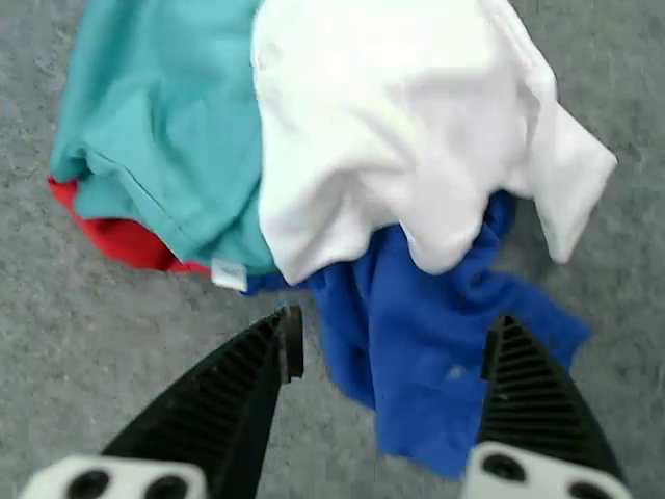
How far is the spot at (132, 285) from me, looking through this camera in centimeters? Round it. 27 centimeters
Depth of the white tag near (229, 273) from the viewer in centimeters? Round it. 23 centimeters
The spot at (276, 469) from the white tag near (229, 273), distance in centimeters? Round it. 12 centimeters
